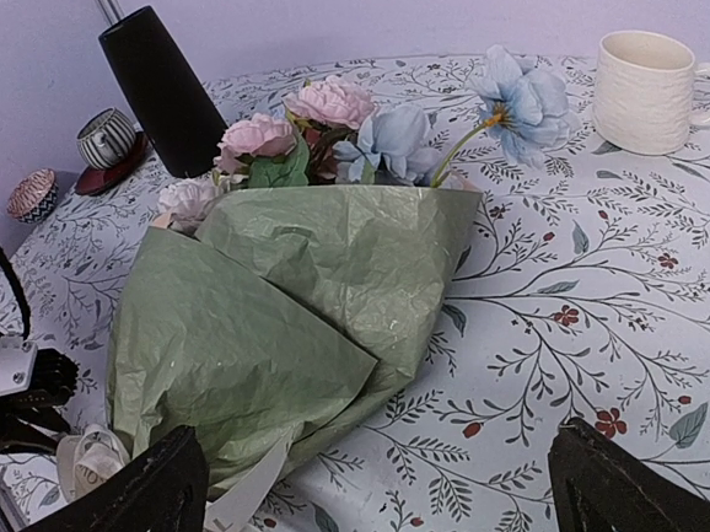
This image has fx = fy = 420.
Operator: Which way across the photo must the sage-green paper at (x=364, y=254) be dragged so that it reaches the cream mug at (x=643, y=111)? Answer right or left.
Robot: right
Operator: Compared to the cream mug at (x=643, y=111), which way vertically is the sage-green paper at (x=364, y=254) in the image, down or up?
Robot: down
